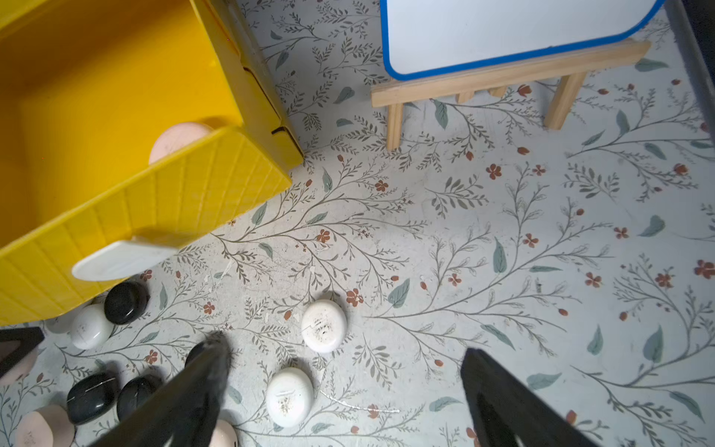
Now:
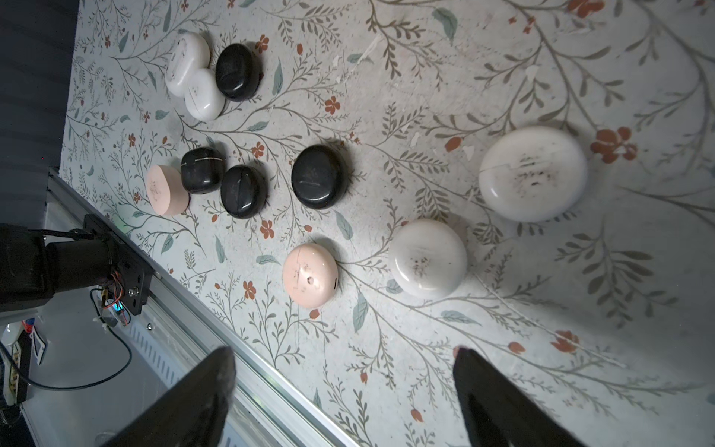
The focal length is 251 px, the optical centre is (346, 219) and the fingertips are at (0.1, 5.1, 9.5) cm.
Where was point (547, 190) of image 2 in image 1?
[330, 334]
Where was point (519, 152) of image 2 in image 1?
[313, 317]
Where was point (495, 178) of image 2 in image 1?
[307, 335]
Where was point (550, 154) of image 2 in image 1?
[325, 315]
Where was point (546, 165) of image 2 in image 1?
[325, 321]
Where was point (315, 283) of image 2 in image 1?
out of view
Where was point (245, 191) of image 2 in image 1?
[143, 399]
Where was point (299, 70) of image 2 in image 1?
[180, 288]
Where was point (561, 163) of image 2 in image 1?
[330, 319]
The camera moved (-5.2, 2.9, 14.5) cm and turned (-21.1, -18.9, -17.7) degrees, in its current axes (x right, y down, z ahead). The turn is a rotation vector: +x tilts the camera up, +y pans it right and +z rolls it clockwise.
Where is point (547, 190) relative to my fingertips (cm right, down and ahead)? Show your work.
Same point in image 1: (330, 334)
Lens distortion: small
With the camera's turn undone = (330, 334) rotated by (21.1, 18.9, 17.7) degrees = (393, 239)
Parallax in x = 393 - 547 = -154 px
Pixels from centre = 393 - 346 = 47 px
Depth = (focal length * move right - pixels from centre * move ahead) / parallax = (251 * (-5.2) - 47 * 14.5) / (-154) = (-1305.2 - 681.5) / (-154) = -1986.7 / (-154) = 12.9 cm
Right of the camera = (x - centre x) * depth / focal length = (547 - 346) * 12.9 / 251 = 10.3 cm
Down from the camera = (y - centre y) * depth / focal length = (190 - 219) * 12.9 / 251 = -1.5 cm
Offset = (right, down, depth) - fingertips = (10.3, -1.5, 12.9) - (0.1, 5.1, 9.5) = (10.2, -6.6, 3.4) cm
If I closed now, would that point be between the fingertips? no
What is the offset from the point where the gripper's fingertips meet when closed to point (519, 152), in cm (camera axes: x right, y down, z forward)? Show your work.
Same point in image 1: (313, 317)
Lens distortion: small
With the camera's turn undone = (313, 317) rotated by (21.1, 18.9, 17.7) degrees = (383, 220)
Parallax in x = 383 - 519 = -136 px
Pixels from centre = 383 - 346 = 37 px
Depth = (focal length * move right - pixels from centre * move ahead) / parallax = (251 * (-5.2) - 37 * 14.5) / (-136) = (-1305.2 - 536.5) / (-136) = -1841.7 / (-136) = 13.5 cm
Right of the camera ~ 9.3 cm
Down from the camera ~ -3.4 cm
Offset = (right, down, depth) - fingertips = (9.3, -3.4, 13.5) - (0.1, 5.1, 9.5) = (9.2, -8.5, 4.0) cm
If I closed now, would that point be between the fingertips? no
